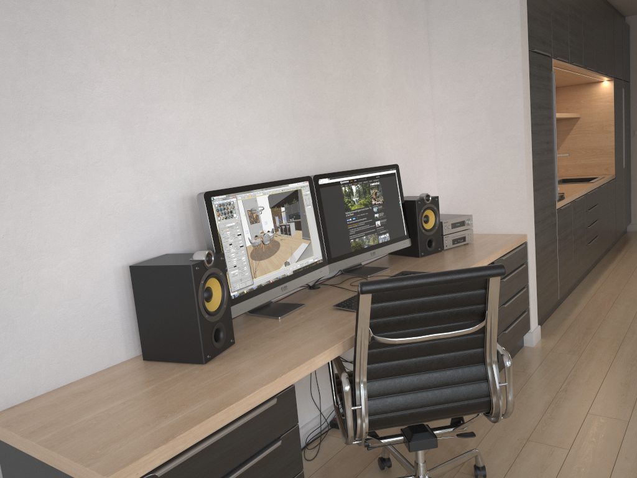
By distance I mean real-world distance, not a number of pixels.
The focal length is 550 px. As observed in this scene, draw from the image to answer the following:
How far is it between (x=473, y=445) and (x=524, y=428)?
0.29 metres

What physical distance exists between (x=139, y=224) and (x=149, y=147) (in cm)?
28

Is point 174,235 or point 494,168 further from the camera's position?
point 494,168

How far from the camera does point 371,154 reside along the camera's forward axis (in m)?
3.12

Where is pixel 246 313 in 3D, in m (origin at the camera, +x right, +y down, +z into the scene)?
(-0.30, 0.31, 2.31)

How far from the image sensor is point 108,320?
1815 millimetres

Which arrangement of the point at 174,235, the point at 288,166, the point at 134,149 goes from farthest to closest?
the point at 288,166 → the point at 174,235 → the point at 134,149

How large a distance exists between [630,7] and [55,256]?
6956 millimetres

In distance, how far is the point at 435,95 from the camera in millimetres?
3728

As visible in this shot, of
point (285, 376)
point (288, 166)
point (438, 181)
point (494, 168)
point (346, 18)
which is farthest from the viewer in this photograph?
point (438, 181)

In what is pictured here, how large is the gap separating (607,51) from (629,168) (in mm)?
1994

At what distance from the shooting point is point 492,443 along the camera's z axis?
253cm

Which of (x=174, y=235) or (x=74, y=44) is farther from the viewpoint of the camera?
(x=174, y=235)

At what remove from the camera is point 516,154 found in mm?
3480

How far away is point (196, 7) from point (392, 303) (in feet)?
4.38

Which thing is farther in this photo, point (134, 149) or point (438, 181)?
point (438, 181)

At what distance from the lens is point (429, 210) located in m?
3.13

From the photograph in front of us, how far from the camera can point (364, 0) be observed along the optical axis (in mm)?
3037

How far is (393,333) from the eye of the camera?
1767 mm

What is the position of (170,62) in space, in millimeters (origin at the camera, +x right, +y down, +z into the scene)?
(-535, -639, 1999)

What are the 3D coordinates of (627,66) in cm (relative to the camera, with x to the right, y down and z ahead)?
(381, -212, 678)

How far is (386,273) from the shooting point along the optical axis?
2.80 metres

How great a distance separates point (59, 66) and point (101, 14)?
0.24 metres
